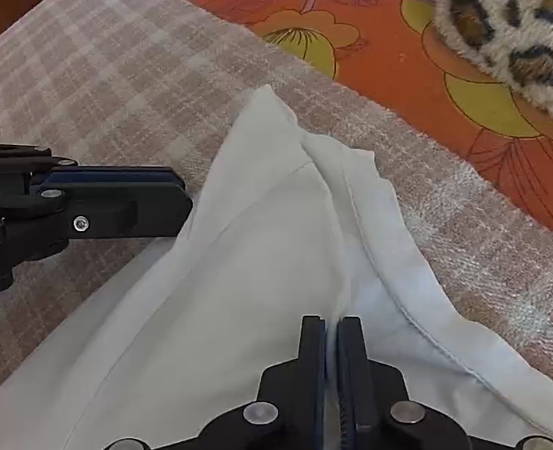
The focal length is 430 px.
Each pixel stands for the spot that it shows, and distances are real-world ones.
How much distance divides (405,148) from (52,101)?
0.683 ft

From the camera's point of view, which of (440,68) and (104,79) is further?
(104,79)

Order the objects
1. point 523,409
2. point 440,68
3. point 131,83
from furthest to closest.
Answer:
point 131,83 > point 440,68 > point 523,409

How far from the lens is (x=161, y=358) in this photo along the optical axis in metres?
0.130

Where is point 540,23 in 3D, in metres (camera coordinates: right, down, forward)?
(0.101, -0.079, 0.131)

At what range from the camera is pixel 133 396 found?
126 millimetres

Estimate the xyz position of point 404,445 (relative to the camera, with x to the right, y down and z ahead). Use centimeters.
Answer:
(2.3, 4.1, 7.0)

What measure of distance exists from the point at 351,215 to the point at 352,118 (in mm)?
49

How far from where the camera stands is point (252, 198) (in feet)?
0.489

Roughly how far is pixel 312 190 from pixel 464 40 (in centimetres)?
10.3

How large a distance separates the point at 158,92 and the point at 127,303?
0.117m

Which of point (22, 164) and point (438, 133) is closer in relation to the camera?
point (22, 164)

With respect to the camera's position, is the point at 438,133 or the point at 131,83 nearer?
the point at 438,133

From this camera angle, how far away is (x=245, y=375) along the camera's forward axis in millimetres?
123

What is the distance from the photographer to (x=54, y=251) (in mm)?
130

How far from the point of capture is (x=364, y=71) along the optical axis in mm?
188

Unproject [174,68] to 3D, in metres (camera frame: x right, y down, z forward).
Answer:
(-0.056, -0.083, 0.214)

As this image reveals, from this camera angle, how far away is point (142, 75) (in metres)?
0.220

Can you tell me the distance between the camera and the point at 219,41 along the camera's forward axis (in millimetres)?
216

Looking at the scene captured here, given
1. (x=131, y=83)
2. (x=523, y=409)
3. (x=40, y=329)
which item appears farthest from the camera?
(x=131, y=83)

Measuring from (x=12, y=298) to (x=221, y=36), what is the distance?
17.0 centimetres

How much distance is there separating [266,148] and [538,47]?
11.5 cm

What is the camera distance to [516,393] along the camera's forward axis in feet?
0.345
